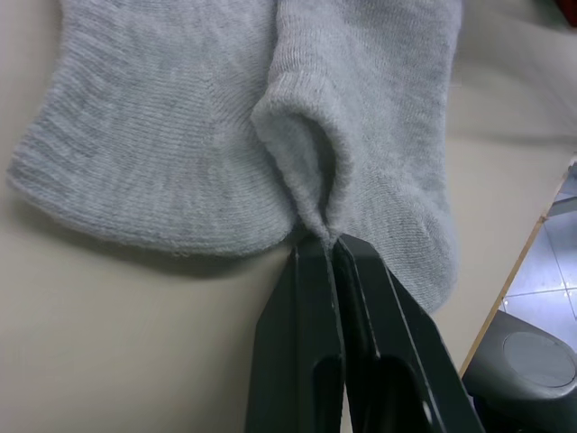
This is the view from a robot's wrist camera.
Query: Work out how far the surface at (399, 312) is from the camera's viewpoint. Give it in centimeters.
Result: Depth: 6.5 cm.
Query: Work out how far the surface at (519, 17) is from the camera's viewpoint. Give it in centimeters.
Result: Depth: 19.7 cm.
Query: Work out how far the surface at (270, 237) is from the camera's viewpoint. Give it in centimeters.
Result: Depth: 8.3 cm.
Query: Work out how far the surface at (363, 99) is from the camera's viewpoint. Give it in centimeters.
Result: Depth: 11.4 cm.
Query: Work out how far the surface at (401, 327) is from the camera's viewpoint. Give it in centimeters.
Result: Depth: 6.2 cm.
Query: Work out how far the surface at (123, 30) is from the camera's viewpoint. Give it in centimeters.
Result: Depth: 7.6 cm.
